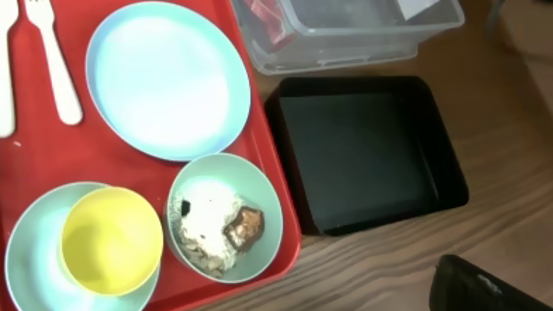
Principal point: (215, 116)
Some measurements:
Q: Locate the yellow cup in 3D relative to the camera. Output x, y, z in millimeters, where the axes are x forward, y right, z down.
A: [340, -77, 95]
